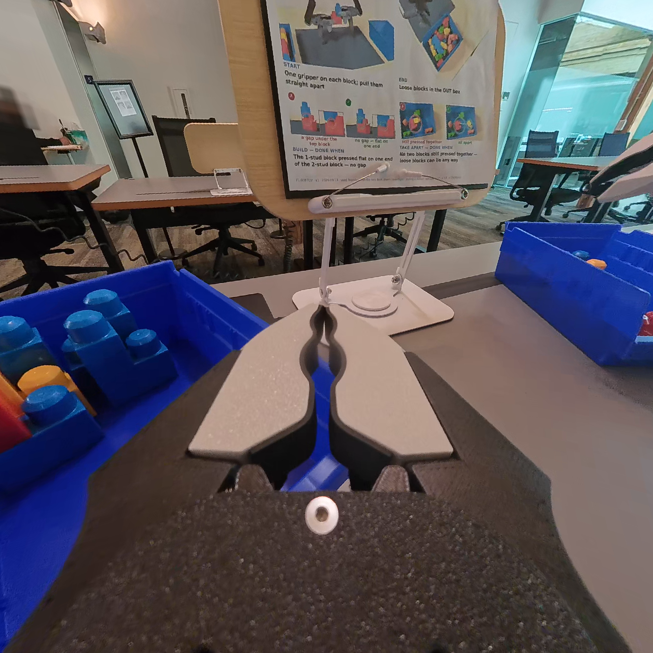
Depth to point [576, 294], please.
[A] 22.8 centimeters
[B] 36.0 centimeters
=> B
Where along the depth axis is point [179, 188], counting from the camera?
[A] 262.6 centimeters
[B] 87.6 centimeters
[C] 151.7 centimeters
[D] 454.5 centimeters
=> C
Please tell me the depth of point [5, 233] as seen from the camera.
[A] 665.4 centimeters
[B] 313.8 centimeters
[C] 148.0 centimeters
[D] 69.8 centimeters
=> C
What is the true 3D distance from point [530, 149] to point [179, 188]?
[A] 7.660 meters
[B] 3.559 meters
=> B
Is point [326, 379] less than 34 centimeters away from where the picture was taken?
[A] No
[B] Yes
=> B
